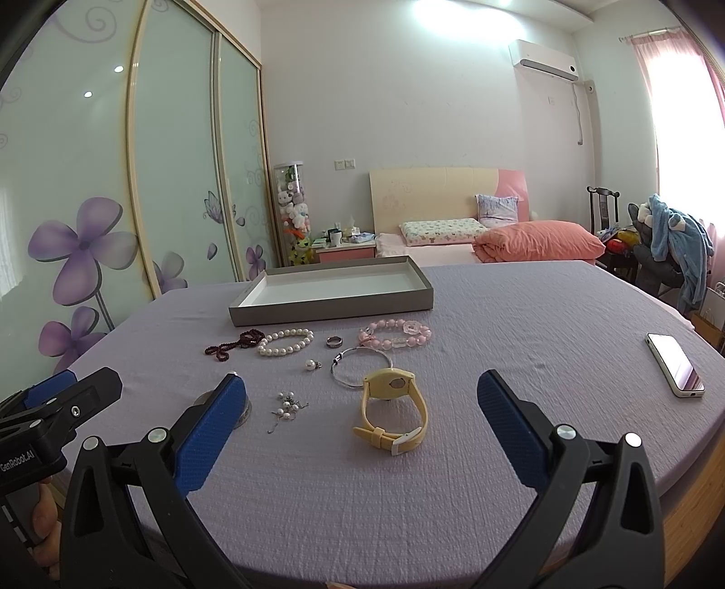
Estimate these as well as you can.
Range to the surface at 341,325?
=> Approximately 40.8 cm.
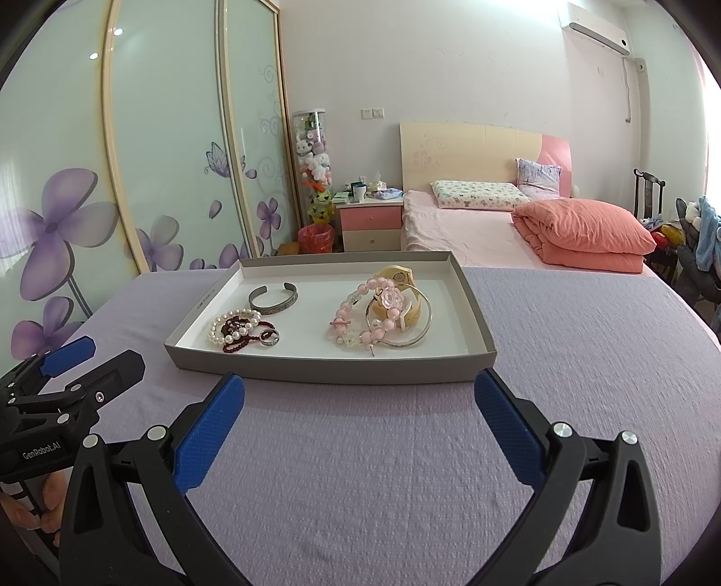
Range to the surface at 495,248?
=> Approximately 115.6 cm.
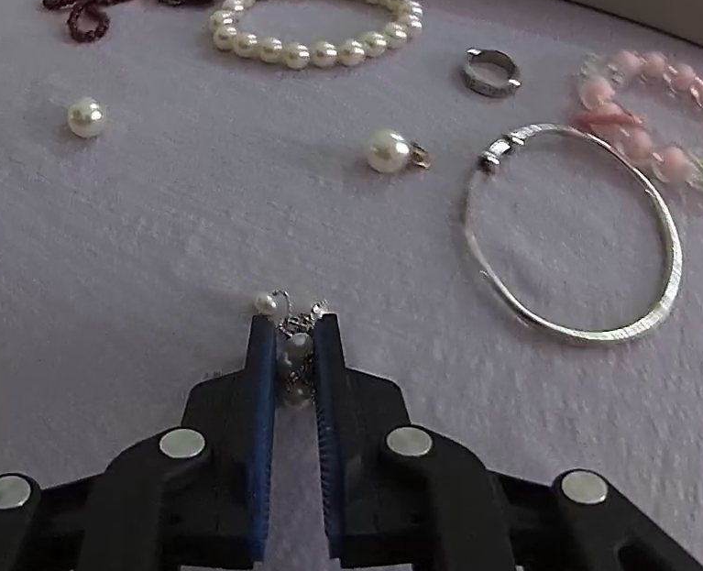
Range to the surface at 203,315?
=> Approximately 13.5 cm.
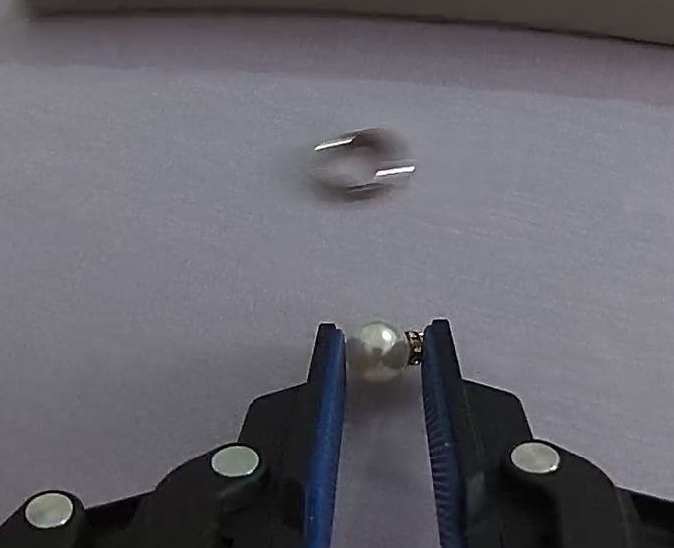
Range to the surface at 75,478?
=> Approximately 12.9 cm.
